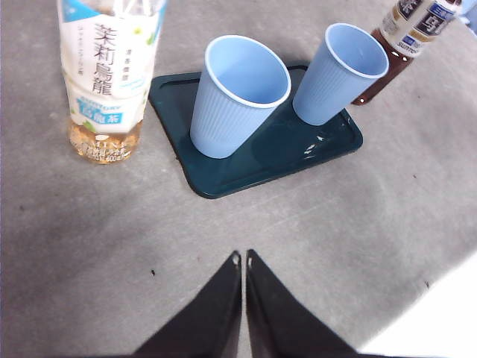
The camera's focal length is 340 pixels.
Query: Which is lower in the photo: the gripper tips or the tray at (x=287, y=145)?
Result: The gripper tips.
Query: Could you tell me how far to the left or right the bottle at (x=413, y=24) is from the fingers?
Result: 200 millimetres to the right.
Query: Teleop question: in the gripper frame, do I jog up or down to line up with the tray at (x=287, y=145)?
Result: Down.
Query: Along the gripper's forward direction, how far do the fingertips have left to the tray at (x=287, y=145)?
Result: 314 millimetres.
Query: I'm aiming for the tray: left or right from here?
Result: Right.
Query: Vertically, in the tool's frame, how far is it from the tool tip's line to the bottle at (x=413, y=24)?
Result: 103 millimetres up.
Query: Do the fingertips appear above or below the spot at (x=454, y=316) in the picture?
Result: Above.
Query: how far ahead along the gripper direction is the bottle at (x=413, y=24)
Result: 339 millimetres.
